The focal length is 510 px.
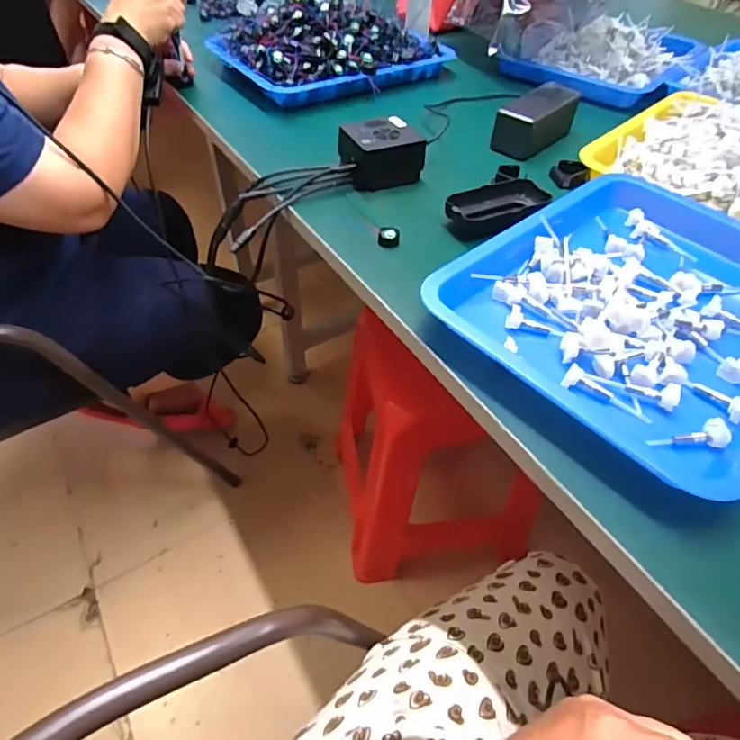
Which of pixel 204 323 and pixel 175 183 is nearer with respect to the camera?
pixel 204 323

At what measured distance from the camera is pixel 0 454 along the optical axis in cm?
117.7

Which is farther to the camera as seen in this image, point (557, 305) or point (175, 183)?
point (175, 183)

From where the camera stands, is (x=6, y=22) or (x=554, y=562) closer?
(x=554, y=562)

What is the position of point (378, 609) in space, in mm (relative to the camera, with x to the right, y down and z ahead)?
(17, 462, 985)

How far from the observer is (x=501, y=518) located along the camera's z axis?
0.915m

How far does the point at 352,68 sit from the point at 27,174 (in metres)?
0.432

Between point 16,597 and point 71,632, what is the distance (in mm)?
147

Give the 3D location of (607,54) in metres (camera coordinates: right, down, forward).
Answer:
(0.361, -0.480, 0.776)

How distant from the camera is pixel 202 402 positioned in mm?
1138

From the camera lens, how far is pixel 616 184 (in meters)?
0.542

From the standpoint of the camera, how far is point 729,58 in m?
0.787

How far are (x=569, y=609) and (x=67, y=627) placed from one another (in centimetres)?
89.2

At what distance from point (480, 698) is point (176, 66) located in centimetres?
84.1

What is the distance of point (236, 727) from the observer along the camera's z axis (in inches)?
33.03

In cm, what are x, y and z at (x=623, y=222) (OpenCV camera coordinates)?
(26.4, -15.4, 53.2)

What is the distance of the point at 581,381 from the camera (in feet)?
1.244

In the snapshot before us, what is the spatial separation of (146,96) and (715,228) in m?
0.686

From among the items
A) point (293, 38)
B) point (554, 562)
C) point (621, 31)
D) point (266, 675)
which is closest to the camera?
point (554, 562)

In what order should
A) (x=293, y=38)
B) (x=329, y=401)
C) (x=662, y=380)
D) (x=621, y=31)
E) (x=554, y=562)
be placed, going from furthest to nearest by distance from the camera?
(x=329, y=401)
(x=621, y=31)
(x=293, y=38)
(x=554, y=562)
(x=662, y=380)

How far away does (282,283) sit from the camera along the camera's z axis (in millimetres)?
1132

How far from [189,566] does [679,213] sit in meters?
0.993

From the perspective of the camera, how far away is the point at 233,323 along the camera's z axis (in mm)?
873
